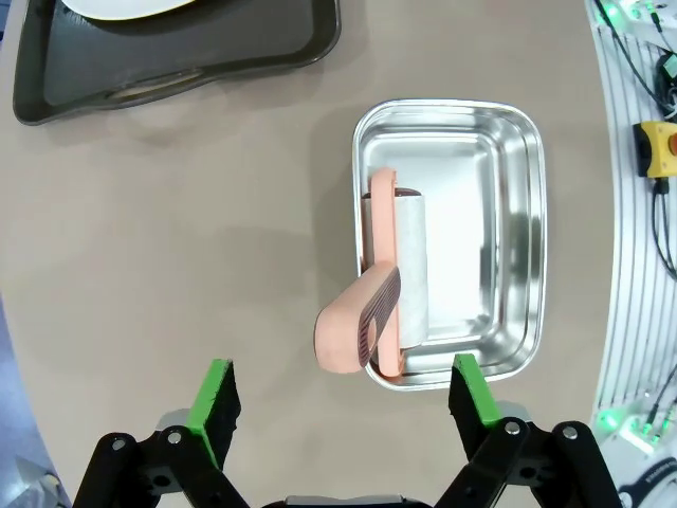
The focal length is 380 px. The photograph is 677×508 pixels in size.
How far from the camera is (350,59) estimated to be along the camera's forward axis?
263 millimetres

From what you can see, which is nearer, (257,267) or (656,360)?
(257,267)

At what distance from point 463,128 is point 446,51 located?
0.067 m

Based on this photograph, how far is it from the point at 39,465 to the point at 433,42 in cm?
208.0

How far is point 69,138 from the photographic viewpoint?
10.30 inches

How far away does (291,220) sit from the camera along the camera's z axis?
279 millimetres

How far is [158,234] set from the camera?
27.6cm

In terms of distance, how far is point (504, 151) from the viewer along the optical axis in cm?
26.4

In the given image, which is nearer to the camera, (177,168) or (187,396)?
(177,168)

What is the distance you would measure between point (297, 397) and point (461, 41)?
0.317 m

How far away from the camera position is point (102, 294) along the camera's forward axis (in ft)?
0.922

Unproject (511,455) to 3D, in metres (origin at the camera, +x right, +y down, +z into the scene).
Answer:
(0.043, 0.048, 0.080)

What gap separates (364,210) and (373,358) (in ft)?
0.317

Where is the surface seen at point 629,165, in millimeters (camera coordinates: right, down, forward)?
(422, -136, 428)

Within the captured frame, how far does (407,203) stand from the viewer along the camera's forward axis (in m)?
0.233

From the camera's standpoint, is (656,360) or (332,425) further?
(656,360)

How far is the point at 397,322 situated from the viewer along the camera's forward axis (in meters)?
0.237
